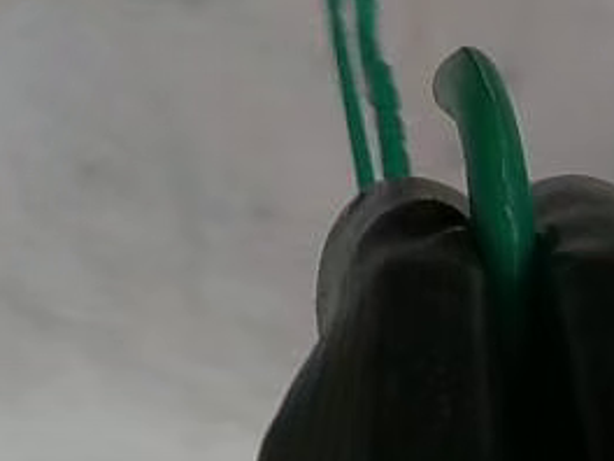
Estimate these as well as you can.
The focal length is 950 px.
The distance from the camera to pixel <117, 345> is 0.664 m.
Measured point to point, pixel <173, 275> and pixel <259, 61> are 0.157 m apart.
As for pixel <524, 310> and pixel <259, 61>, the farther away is pixel <259, 61>.
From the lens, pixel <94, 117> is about 0.665 m away.
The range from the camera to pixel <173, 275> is 0.660 m.
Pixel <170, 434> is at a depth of 0.665 m.
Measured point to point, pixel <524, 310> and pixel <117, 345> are 0.613 m apart.
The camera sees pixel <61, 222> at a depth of 0.664 m.
